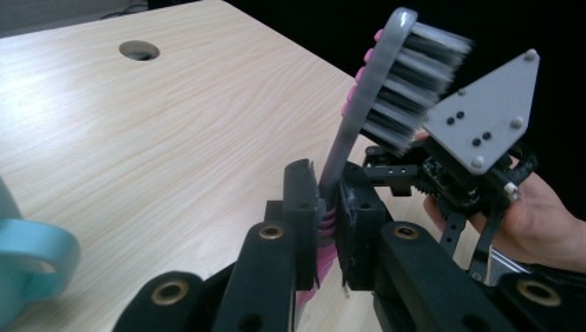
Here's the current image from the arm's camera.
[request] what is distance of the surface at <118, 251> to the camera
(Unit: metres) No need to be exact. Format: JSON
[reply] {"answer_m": 0.23}
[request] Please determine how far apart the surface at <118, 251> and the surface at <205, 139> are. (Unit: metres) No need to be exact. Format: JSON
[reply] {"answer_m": 0.15}
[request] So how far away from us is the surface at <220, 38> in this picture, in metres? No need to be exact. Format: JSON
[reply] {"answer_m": 0.49}
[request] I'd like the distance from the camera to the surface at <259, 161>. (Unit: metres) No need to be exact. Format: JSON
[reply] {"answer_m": 0.34}
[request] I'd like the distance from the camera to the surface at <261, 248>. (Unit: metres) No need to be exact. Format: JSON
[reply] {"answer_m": 0.07}
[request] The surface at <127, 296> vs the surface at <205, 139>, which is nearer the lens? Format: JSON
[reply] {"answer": "surface at <127, 296>"}
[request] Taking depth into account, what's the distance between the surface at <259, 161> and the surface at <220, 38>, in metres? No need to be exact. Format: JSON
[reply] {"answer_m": 0.27}
